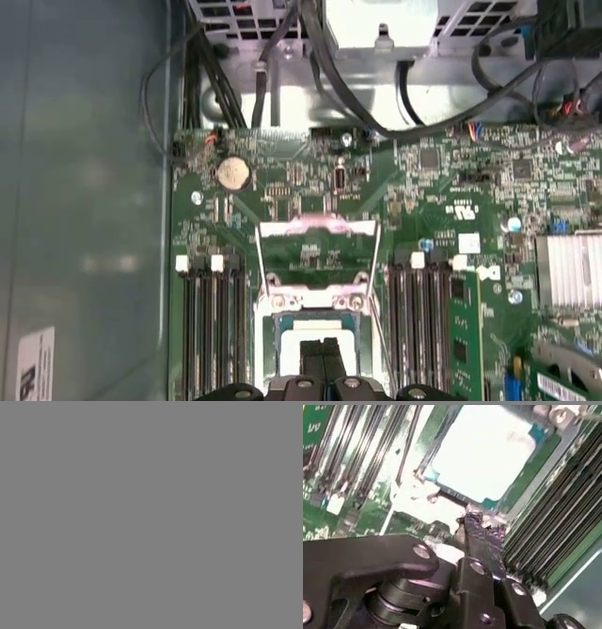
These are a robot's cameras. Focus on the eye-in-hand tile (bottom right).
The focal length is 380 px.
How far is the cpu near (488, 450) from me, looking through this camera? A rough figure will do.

~19 centimeters

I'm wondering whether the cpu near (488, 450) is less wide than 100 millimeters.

Yes

